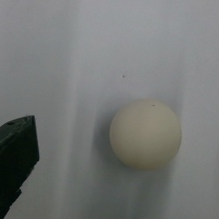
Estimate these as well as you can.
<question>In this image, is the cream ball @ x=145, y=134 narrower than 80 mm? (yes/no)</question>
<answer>Yes.</answer>
